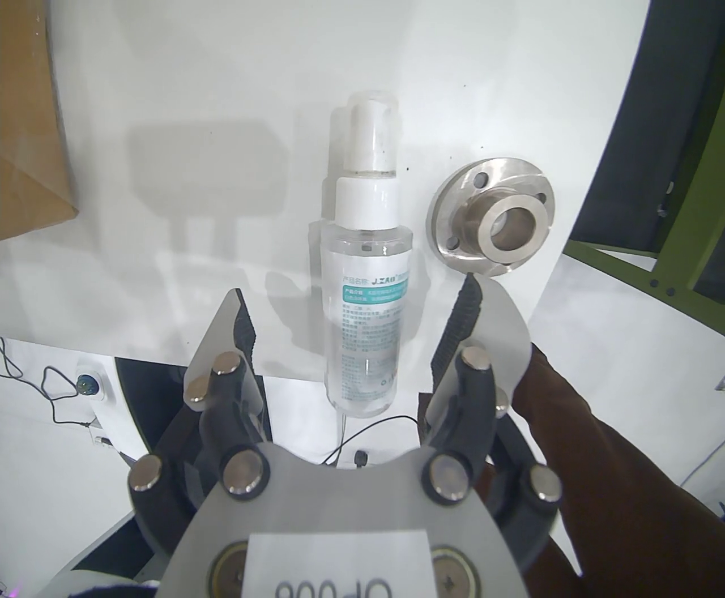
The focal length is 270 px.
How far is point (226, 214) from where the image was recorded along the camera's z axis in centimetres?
13.6

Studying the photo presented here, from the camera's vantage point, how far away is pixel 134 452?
642mm

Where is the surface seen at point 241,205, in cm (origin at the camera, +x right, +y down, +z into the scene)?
(-5.4, -4.1, 13.3)

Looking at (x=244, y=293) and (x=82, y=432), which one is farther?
(x=82, y=432)

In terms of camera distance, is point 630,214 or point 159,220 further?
point 630,214

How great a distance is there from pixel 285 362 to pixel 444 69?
0.568 feet

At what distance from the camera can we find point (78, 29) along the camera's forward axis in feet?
0.333

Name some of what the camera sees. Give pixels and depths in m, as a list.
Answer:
- metal flange (492,217): 0.109 m
- spray bottle (362,295): 0.108 m
- white table (170,85): 0.112 m

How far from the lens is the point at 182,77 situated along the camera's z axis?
0.363 feet

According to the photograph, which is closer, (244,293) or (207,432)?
(207,432)

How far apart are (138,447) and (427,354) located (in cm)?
79.4

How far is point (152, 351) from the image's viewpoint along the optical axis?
0.174 metres

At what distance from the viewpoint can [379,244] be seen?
0.339ft

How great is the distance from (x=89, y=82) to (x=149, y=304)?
0.372 feet

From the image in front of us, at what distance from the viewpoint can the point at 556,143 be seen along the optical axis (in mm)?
115

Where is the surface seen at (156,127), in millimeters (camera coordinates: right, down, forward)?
(-88, -74, 119)

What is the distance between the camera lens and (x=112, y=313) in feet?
0.534

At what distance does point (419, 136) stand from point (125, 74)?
0.432ft
